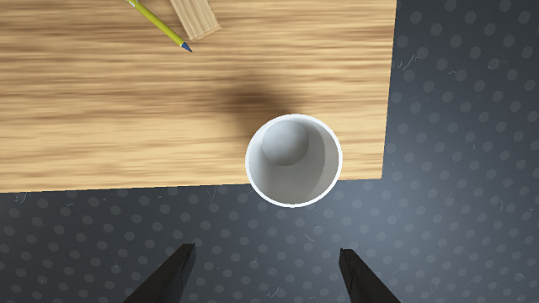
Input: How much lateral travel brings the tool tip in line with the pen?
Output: 11.3 cm to the left
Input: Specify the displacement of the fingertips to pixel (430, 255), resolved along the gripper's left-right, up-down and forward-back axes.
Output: 21.8 cm to the right, 15.3 cm down, 19.4 cm forward
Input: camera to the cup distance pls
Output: Around 32.0 cm
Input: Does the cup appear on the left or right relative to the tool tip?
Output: Right
